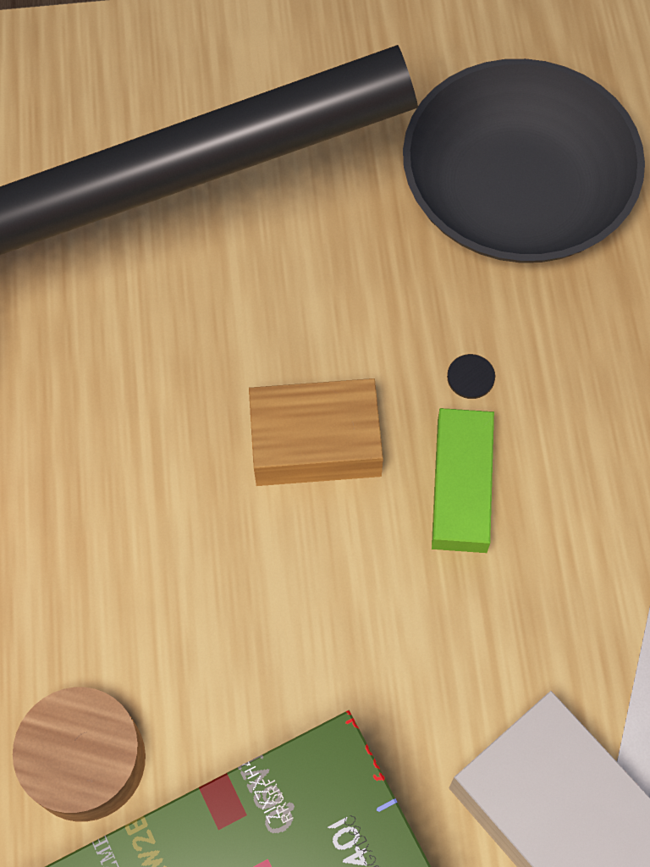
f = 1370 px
Query: What is the distance between the camera and the point at (x=183, y=116)? Roughly is fine. Spell it out.
Result: Fifty-nine centimetres.
Query: depth from camera for the block @ (x=316, y=432)
Roughly is fine. Spell it out.
Result: Fifty-one centimetres.
Query: How much distance separates the camera from the coin @ (x=470, y=376)? Roughly is fine. Spell it out.
Result: Fifty-four centimetres.
Query: The bowl @ (x=523, y=160) is further than the point at (x=204, y=151) by how much? Roughly is fine. Spell it out.
Result: Twelve centimetres.
